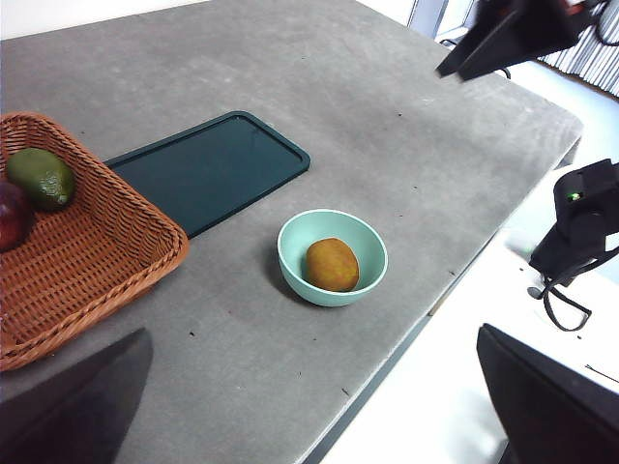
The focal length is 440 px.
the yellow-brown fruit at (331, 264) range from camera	46.4 cm
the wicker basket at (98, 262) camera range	45.4 cm
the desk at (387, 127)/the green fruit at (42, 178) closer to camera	The green fruit
